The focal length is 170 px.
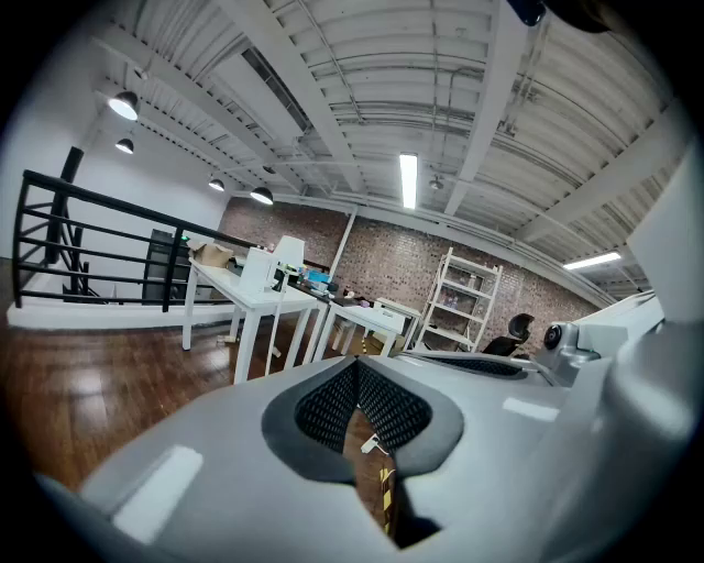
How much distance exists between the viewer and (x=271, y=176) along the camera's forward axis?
13.646ft

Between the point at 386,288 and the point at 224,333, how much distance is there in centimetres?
289.8

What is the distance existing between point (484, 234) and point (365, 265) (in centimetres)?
250.6

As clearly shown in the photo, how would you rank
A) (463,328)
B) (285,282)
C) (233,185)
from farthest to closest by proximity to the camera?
(233,185), (463,328), (285,282)

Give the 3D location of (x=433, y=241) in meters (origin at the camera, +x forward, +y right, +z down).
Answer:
(3.272, 1.724, -0.782)

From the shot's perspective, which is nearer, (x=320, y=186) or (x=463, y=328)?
(x=463, y=328)

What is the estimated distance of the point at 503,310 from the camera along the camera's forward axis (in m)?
2.710

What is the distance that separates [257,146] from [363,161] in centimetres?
214.9

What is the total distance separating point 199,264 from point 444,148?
9.460ft

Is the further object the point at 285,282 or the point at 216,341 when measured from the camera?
the point at 216,341

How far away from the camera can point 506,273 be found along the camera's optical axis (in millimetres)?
2761

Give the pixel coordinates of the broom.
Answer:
(273, 324)

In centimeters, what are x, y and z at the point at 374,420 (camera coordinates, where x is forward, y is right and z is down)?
(8.5, 1.4, 8.9)

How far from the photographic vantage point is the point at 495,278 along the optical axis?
2827mm

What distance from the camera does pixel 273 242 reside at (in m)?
4.410

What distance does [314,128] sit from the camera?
2027 millimetres

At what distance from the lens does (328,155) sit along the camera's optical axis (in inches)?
106.00

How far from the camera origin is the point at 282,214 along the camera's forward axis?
4414 mm
